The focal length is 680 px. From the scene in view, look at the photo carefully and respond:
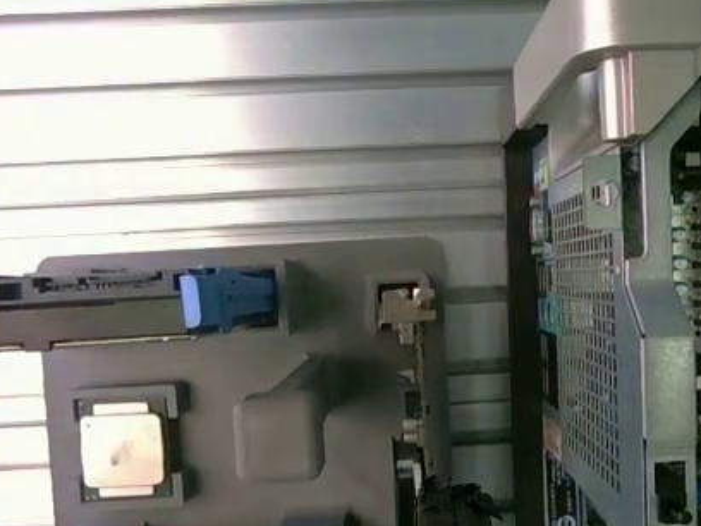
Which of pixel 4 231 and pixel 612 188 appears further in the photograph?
pixel 4 231

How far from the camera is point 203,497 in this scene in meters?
0.371

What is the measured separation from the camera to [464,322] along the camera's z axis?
1.215 ft

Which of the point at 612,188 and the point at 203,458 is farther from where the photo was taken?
the point at 203,458

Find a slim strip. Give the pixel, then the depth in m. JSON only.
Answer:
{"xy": [411, 401], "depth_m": 0.297}

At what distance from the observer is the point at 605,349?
9.34 inches

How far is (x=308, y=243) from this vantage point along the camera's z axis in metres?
0.374

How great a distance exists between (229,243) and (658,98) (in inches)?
9.60

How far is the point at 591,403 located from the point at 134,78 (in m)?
0.295

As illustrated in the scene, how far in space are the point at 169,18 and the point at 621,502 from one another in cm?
33.3

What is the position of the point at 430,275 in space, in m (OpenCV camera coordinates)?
(0.044, 0.007, 0.368)

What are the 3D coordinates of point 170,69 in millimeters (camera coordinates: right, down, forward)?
(-97, -105, 387)

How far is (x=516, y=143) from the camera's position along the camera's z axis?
34.6cm

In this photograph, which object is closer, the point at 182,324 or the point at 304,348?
the point at 182,324

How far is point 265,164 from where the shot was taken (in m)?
0.382

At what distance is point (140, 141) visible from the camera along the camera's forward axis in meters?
0.388

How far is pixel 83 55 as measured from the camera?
392mm

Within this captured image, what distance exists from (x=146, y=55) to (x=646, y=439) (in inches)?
12.76
